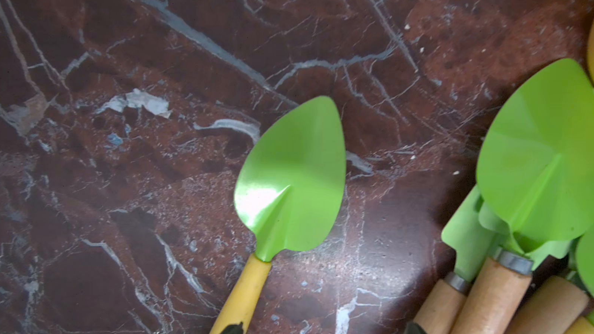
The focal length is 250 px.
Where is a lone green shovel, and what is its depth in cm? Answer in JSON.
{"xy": [295, 182], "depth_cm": 17.4}
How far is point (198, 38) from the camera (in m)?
0.164
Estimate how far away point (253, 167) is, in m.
0.170
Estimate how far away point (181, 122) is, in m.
0.176
